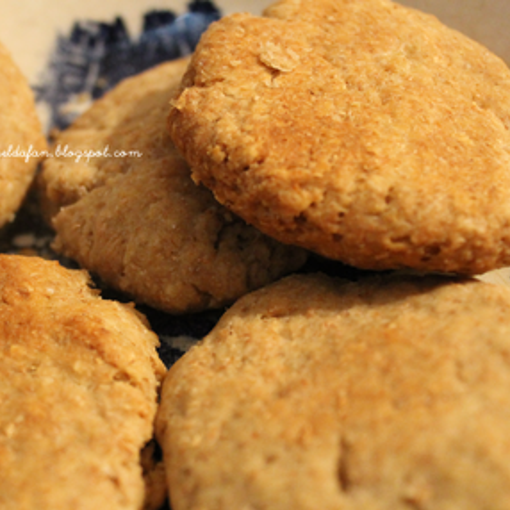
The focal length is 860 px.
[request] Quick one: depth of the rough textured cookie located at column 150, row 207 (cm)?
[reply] 16.0 cm
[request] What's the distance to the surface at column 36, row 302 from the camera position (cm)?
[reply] 15.1 cm
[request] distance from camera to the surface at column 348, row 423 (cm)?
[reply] 12.6 cm
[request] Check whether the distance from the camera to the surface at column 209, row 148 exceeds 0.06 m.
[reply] Yes
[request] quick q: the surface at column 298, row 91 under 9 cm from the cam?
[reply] No
